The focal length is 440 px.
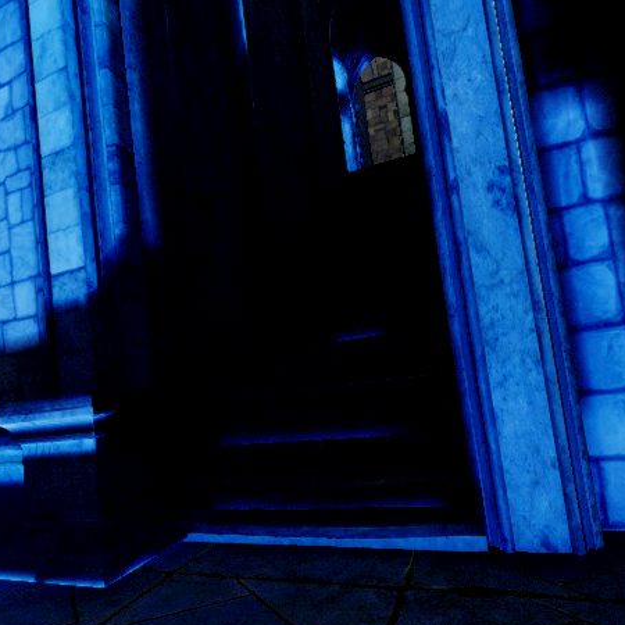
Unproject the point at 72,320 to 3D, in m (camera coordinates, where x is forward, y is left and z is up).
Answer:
(3.36, 1.89, -0.07)

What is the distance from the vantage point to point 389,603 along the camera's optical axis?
2.04 meters

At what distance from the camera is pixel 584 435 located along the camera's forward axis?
2581 millimetres

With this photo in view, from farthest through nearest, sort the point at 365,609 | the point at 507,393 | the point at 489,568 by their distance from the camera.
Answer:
the point at 507,393 > the point at 489,568 > the point at 365,609

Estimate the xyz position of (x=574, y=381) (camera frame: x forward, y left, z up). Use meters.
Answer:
(2.63, -1.47, -0.41)

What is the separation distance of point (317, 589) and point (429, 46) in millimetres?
3267

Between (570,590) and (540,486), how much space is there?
1.90 feet

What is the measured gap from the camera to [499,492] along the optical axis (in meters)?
2.56

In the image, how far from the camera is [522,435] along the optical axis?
258 cm

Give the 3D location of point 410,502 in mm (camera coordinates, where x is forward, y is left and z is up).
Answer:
(3037, -671, -1327)

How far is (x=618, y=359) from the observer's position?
9.29 feet

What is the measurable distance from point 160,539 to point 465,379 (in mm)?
2385

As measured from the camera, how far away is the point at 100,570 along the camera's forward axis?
8.19 ft

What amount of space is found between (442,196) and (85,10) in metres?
3.34

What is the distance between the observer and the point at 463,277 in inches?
110

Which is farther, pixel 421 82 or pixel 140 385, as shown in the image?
pixel 140 385

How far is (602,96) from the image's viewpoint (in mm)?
3046

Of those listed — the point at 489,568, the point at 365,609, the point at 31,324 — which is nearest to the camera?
the point at 365,609

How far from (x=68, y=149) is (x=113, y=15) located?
132 cm

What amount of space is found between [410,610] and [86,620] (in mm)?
1642

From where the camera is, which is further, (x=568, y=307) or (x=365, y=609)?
(x=568, y=307)

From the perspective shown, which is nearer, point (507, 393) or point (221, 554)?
point (507, 393)

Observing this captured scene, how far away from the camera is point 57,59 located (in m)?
3.69
